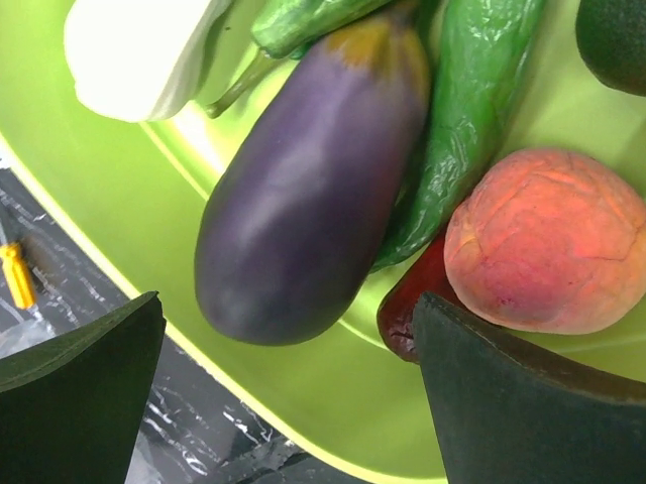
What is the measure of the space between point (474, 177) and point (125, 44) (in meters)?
0.142

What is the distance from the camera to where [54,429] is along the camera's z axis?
7.7cm

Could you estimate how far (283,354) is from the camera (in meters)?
0.218

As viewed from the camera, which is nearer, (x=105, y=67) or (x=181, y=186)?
(x=105, y=67)

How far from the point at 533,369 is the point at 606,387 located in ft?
0.040

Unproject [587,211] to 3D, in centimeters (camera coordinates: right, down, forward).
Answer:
(7.8, -0.9, 13.4)

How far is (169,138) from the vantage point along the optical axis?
0.753ft

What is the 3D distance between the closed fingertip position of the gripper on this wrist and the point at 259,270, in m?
0.019

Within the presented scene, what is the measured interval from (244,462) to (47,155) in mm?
340

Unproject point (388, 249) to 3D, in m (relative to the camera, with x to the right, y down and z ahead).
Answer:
(0.027, 0.003, 0.187)

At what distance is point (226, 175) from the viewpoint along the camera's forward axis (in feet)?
0.548

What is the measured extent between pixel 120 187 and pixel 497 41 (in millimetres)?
170

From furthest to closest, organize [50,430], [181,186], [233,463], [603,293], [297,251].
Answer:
[233,463] > [181,186] > [297,251] > [603,293] > [50,430]

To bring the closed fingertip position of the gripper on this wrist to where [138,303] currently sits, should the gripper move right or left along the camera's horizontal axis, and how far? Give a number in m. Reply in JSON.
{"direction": "left", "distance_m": 0.044}

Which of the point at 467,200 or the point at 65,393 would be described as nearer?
the point at 65,393

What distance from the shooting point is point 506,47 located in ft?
0.445

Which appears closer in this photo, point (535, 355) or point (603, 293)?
point (535, 355)

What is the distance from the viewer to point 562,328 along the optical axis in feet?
0.457

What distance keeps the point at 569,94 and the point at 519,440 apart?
0.416 ft

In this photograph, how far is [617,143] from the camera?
0.526ft

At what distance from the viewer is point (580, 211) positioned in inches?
5.27

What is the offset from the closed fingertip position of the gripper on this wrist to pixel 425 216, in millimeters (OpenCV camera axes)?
(52, -31, 25)

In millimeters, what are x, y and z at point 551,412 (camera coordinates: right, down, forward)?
(37, 28, 73)

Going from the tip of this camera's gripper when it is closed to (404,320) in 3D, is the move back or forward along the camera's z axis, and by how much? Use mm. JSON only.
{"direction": "forward", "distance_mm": 40}

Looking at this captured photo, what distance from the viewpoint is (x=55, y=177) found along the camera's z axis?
0.190 m

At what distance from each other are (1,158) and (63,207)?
20.2 cm

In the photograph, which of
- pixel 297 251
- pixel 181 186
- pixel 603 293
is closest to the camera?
pixel 603 293
